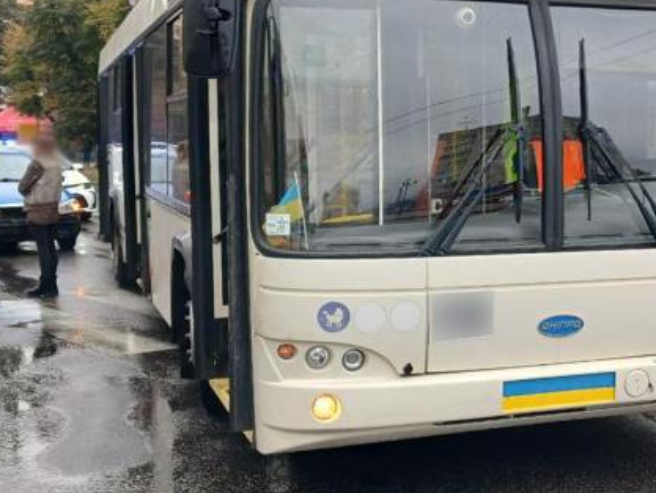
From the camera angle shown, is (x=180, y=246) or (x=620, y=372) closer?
(x=620, y=372)

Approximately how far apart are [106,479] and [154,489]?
12.6 inches

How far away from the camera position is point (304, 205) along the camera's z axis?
4152 mm

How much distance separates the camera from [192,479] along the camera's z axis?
5.06m

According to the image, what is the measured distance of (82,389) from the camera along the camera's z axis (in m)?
6.88

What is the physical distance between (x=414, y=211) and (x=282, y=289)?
665 millimetres

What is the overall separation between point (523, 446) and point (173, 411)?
2.24 m

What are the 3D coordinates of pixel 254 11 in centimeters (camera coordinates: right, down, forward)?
(-31, -99, 410)

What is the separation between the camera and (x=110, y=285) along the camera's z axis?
38.0 ft

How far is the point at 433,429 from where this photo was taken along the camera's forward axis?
14.0ft

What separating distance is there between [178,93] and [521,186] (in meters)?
2.46

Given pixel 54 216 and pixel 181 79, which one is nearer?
pixel 181 79

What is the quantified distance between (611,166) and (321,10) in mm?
1496

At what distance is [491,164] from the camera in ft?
14.0

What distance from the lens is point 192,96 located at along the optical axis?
5.00 metres

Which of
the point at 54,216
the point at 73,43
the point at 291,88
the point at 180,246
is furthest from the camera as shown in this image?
the point at 73,43

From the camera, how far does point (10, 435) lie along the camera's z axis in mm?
5879

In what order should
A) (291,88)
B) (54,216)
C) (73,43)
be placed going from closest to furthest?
(291,88), (54,216), (73,43)

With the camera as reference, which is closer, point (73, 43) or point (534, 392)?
point (534, 392)

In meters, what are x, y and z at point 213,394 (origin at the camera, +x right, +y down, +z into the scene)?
(-0.68, 0.88, 5.91)

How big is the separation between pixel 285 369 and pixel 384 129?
111 cm

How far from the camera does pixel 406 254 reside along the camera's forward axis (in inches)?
163

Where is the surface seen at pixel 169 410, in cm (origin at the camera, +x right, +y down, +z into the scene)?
(-101, 104, 633)
